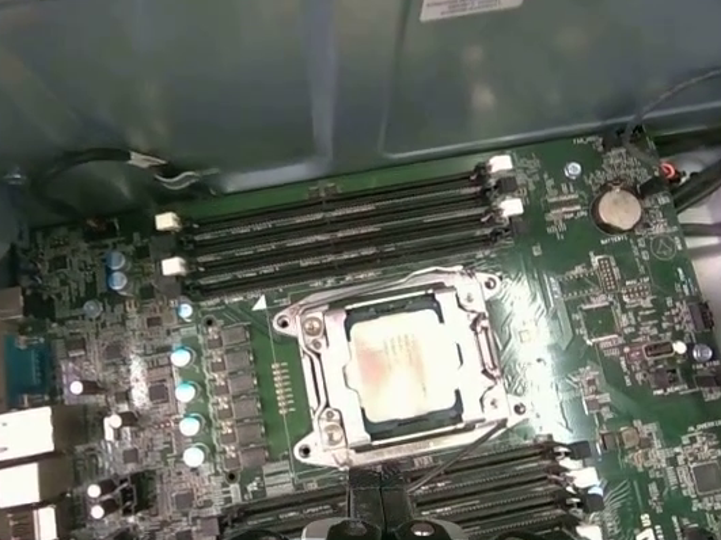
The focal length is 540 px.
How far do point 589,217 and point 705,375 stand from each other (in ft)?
0.282

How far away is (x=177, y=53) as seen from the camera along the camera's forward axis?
0.151 m

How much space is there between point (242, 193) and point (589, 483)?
0.192 metres

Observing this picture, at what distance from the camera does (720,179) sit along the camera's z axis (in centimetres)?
26.9

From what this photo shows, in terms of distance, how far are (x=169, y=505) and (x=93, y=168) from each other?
0.139 m

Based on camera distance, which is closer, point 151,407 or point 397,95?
point 397,95

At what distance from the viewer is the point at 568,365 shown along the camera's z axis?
23.9 cm

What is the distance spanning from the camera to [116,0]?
0.420 ft

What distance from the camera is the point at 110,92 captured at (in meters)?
0.163

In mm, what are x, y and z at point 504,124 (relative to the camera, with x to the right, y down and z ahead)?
(63, -64, 239)

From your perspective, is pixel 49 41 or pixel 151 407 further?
pixel 151 407

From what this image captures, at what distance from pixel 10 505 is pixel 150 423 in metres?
0.056

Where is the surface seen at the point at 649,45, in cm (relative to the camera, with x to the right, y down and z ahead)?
(10.5, -8.1, 19.7)

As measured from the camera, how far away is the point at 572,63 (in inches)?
7.78

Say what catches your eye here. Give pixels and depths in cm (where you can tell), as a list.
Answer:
- thin wire locking lever (474, 444)
- cpu cover (321, 352): 23.1 cm

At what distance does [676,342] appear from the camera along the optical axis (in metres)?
0.233

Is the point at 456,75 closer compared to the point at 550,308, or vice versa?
the point at 456,75

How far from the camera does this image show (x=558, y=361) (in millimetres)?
239
